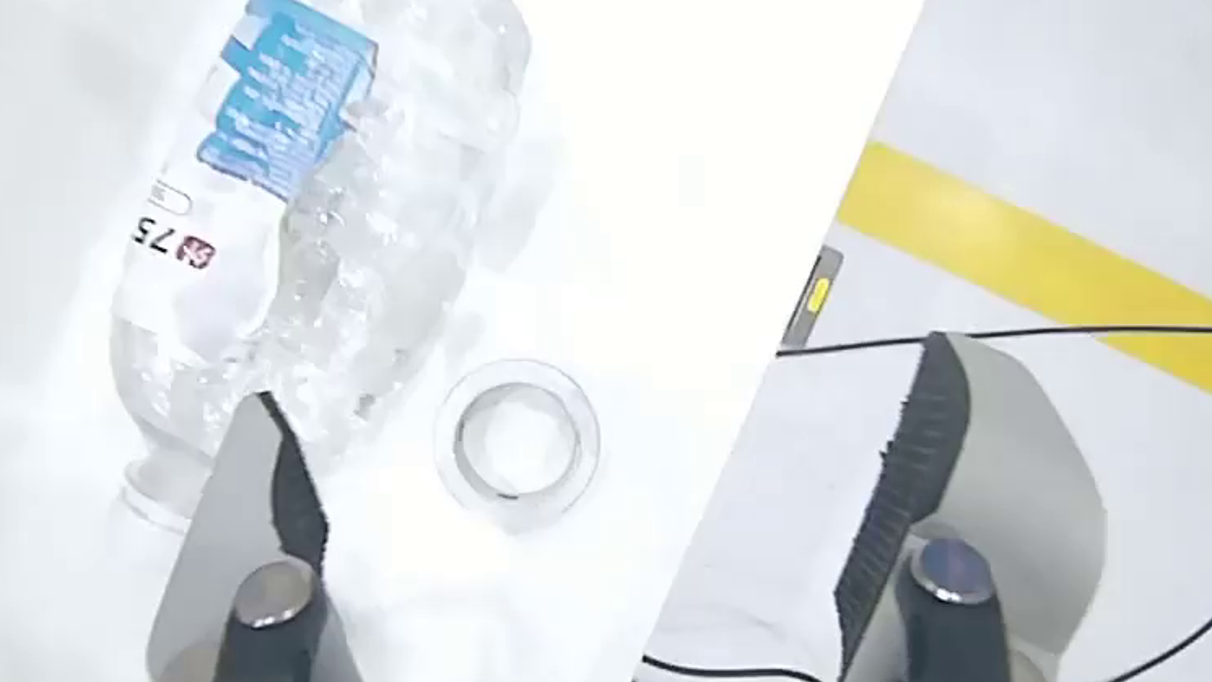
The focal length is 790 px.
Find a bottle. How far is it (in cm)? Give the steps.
Position in the image: (308, 227)
Endpoints: (168, 159), (451, 302)
Span in pixels = sqrt((451 - 168)^2 + (302 - 159)^2) = 317 px
Real span: about 7.8 cm
Depth = focal length * real span / span in pixels = 790 * 7.8 / 317 = 19.4 cm
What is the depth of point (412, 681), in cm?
24.2
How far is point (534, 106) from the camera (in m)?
0.242
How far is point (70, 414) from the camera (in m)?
0.236
